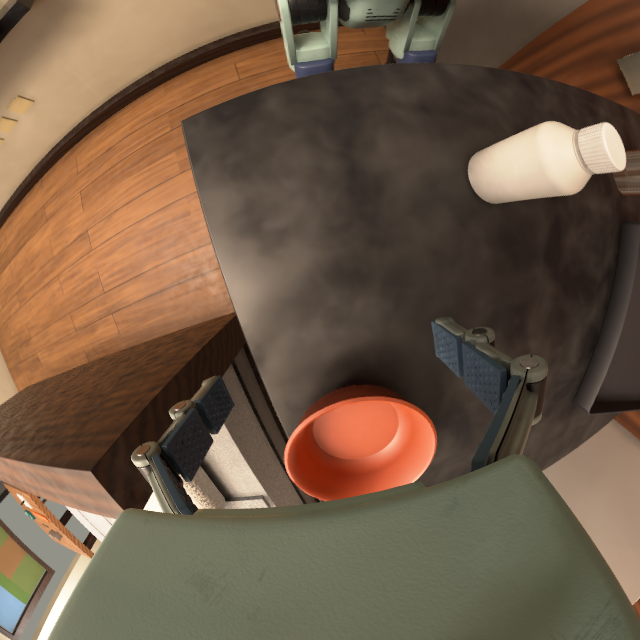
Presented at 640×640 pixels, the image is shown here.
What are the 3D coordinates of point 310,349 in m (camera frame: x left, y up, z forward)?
(0.006, -0.020, 0.186)

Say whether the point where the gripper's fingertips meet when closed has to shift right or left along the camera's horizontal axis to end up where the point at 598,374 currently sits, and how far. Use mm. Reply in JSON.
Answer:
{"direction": "right", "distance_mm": 294}

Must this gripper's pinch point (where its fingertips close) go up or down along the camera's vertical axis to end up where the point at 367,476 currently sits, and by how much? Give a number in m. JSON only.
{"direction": "down", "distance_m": 0.097}

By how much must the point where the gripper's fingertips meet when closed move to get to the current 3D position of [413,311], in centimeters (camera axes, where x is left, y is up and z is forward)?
(-5.9, 3.5, 1.2)

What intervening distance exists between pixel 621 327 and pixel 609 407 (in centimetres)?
13.5

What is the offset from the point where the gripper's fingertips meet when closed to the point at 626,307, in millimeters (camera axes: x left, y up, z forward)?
(-309, 42, -17)

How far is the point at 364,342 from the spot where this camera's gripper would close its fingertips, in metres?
0.034

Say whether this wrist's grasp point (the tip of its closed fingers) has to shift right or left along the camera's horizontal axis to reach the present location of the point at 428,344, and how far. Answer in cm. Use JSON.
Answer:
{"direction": "right", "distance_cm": 7.4}

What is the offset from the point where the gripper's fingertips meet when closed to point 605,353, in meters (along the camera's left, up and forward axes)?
(-0.298, -0.006, 0.007)

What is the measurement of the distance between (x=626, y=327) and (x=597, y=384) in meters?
0.105

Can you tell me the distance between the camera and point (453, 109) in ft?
0.453

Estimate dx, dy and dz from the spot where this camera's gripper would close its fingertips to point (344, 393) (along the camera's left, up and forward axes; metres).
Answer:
(-0.011, -0.016, -0.004)

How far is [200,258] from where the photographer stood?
1.182 m

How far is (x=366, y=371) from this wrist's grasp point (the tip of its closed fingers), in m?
0.038

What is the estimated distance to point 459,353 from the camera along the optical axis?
0.128 meters

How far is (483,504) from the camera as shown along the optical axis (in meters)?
0.030

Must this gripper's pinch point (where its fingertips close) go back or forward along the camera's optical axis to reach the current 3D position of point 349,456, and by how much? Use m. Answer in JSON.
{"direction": "forward", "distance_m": 0.038}

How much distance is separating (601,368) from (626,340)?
0.326 feet

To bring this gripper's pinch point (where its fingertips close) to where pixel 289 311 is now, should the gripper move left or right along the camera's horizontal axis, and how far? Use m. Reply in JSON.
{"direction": "left", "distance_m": 0.024}

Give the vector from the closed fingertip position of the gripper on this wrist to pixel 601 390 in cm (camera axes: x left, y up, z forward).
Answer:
(-35.6, -6.1, 4.0)
